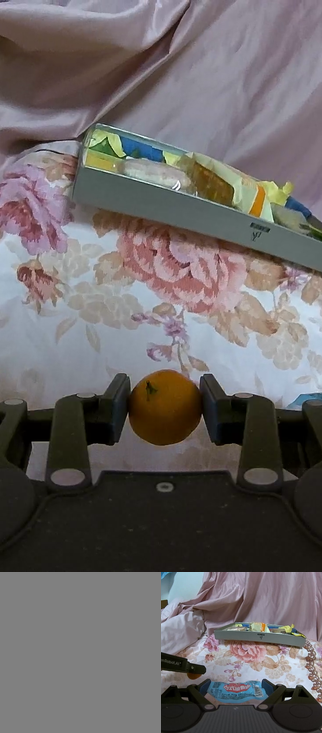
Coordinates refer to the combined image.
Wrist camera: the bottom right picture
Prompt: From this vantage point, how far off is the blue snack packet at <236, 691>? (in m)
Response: roughly 0.115 m

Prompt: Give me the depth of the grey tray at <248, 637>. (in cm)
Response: roughly 31.9 cm

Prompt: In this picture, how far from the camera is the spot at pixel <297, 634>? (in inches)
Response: roughly 10.7 in

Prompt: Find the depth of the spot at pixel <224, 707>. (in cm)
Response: roughly 5.2 cm

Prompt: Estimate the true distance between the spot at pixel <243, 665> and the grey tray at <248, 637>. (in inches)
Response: roughly 3.9 in

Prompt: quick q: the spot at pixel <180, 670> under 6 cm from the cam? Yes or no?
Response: no

